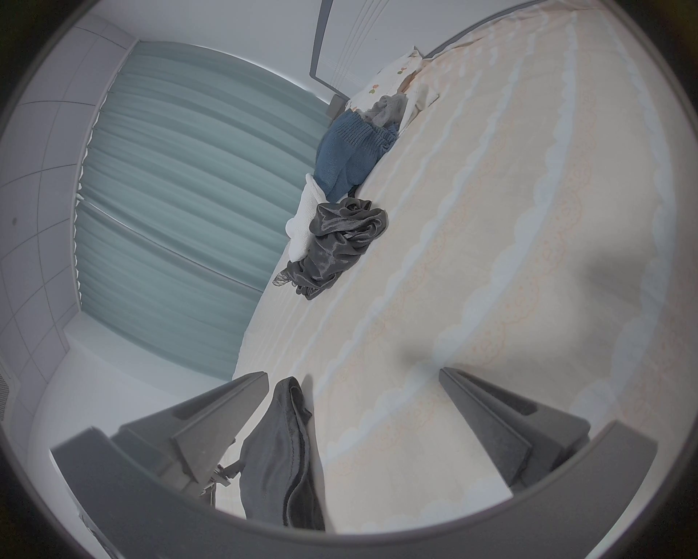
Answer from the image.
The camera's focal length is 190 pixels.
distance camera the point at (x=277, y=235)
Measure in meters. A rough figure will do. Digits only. 1.53
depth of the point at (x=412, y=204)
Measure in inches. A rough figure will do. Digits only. 8
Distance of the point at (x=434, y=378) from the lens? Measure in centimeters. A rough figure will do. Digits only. 10
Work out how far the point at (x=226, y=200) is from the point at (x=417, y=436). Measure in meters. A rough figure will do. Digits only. 1.74
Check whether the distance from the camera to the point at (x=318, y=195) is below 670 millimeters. Yep
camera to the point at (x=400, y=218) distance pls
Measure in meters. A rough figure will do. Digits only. 0.20
